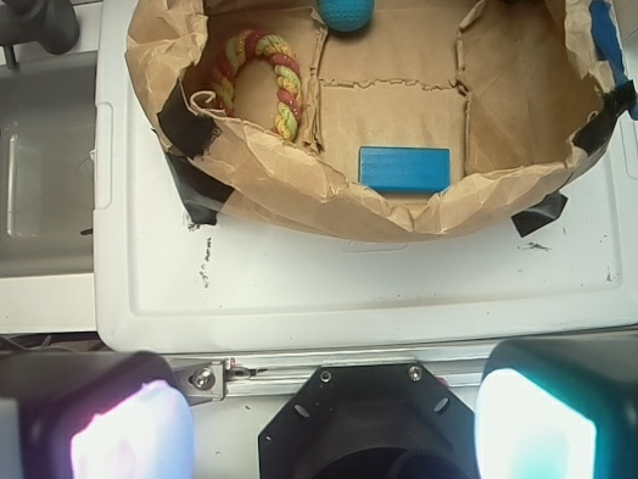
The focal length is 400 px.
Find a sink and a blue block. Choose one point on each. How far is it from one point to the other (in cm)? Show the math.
Sink: pixel (15, 170), depth: about 34.3 cm
Blue block: pixel (403, 170), depth: about 27.8 cm
Gap across the image: about 33.1 cm
Depth gap = 34.3 - 27.8 = 6.5 cm
Total distance = sqrt(gap across the image^2 + depth gap^2) = sqrt(33.1^2 + 6.5^2) = 33.7 cm
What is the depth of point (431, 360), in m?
0.282
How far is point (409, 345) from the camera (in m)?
0.288
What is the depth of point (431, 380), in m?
0.269
